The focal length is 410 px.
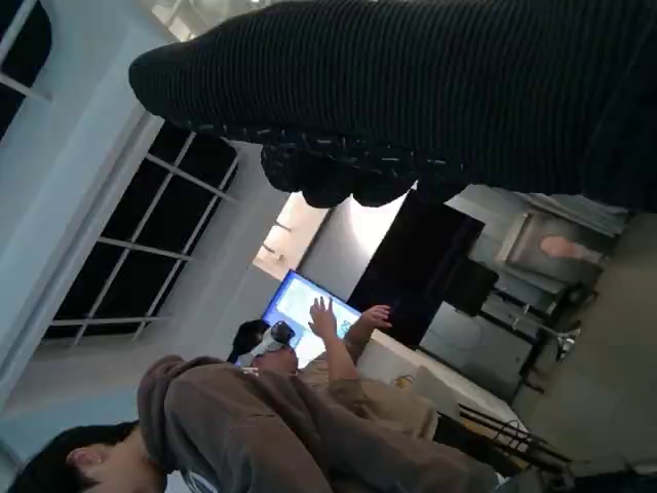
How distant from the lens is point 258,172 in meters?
1.552

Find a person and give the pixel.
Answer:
(258, 432)

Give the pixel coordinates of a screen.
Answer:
(306, 305)
